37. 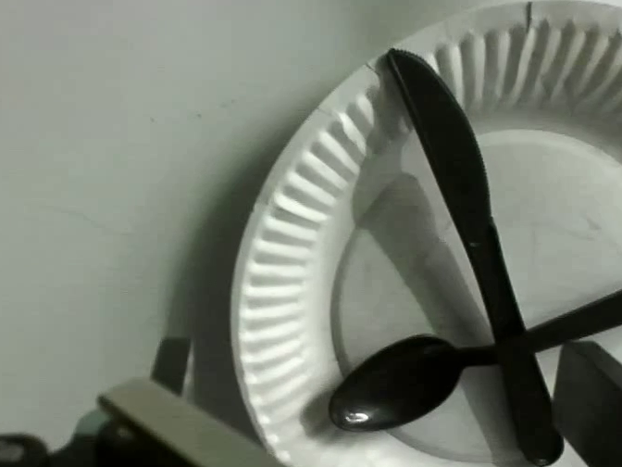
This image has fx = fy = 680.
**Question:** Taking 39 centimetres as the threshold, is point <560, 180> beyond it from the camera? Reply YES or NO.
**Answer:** NO

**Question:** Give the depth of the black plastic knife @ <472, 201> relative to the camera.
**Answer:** It's about 25.5 centimetres away.

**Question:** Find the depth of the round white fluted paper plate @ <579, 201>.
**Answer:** Estimated at 27.7 centimetres.

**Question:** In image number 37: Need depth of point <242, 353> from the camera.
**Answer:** I'd say 25.9 centimetres.

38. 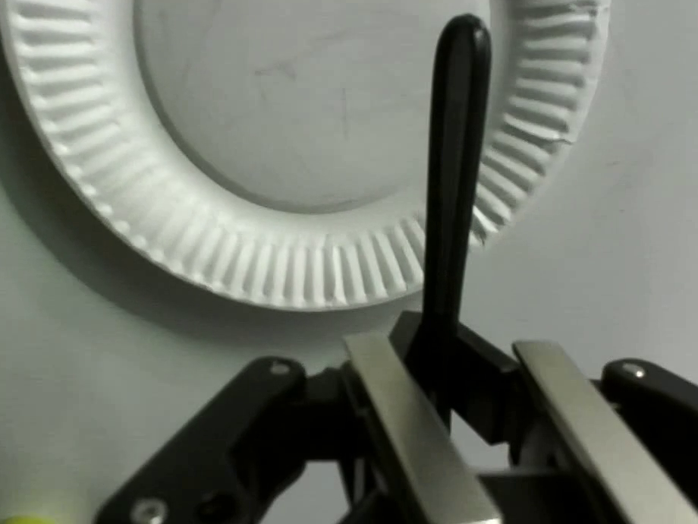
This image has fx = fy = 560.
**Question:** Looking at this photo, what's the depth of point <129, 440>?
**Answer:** Depth: 27.8 centimetres.

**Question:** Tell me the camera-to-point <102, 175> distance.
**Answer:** 21.6 centimetres, roughly.

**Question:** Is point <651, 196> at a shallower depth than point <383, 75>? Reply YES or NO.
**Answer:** NO

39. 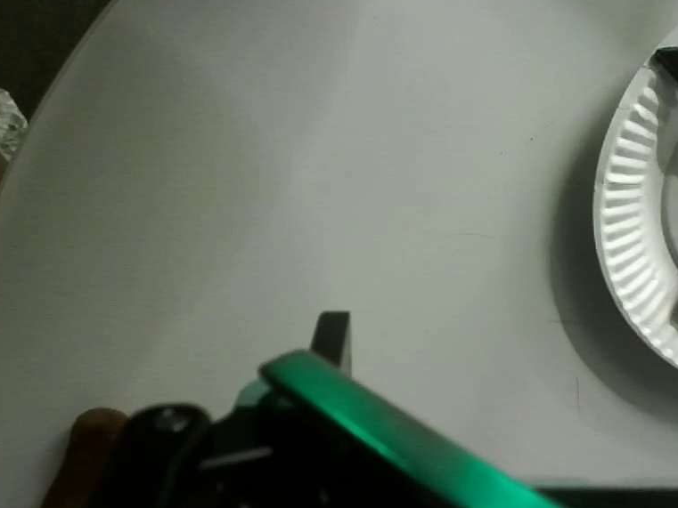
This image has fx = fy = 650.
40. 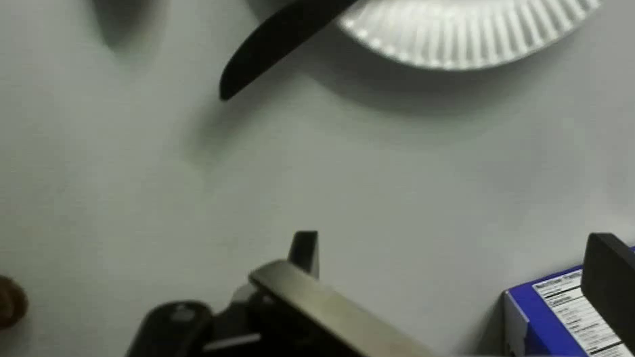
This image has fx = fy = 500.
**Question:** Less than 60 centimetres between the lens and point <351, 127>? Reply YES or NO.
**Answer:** YES

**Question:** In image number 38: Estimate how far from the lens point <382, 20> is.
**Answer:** Depth: 22.3 centimetres.

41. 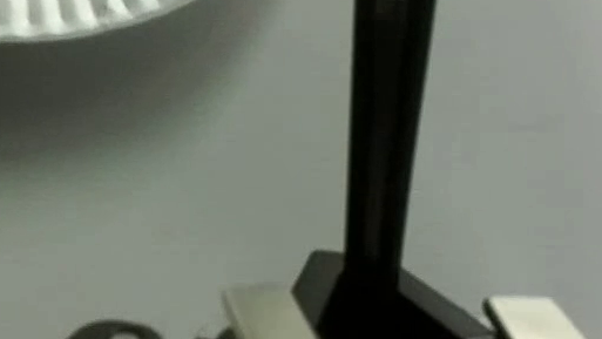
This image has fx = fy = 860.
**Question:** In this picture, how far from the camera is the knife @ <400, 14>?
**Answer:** I'd estimate 13.1 centimetres.

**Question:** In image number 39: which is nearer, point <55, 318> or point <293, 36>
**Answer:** Pretty sure it's point <293, 36>.

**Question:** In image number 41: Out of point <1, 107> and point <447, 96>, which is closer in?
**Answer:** point <1, 107>

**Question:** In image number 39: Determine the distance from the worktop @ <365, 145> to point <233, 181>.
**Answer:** Looks like 7.4 centimetres.

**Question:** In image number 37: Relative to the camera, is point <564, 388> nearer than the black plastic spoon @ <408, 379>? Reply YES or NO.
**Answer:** YES

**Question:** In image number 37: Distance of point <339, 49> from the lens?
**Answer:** The camera is 25.6 centimetres from point <339, 49>.

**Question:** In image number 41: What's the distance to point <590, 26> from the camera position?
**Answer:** About 30.7 centimetres from the camera.

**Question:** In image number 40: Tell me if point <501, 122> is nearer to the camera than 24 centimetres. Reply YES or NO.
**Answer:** NO

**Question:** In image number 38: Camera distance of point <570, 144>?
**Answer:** Somewhere near 24.5 centimetres.

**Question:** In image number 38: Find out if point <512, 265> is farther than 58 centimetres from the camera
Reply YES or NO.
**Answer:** NO

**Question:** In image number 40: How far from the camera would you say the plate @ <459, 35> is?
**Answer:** About 27.1 centimetres from the camera.

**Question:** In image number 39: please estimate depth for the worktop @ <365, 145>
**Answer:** Roughly 34.5 centimetres from the viewpoint.

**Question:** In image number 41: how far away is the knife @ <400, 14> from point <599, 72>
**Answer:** It comes to 19.6 centimetres.

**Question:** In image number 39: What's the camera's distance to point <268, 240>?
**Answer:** That's 36.3 centimetres.

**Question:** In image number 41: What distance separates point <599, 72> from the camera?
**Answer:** The depth is 30.7 centimetres.

